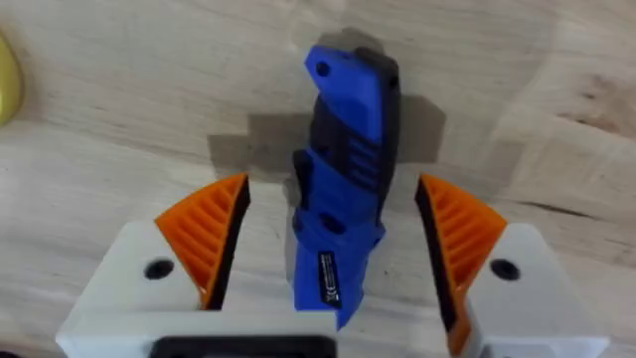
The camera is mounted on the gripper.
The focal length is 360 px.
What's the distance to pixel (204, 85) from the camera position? 0.206 m
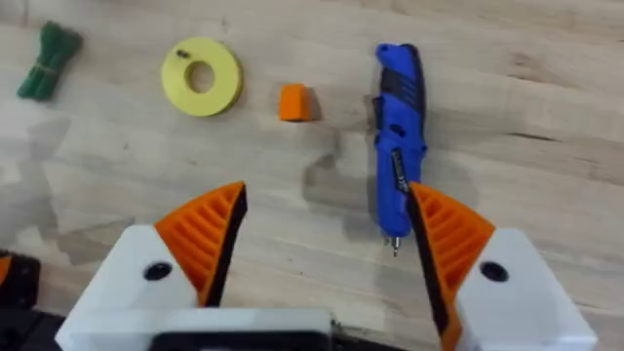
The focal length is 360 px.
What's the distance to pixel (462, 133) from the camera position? 0.404 m
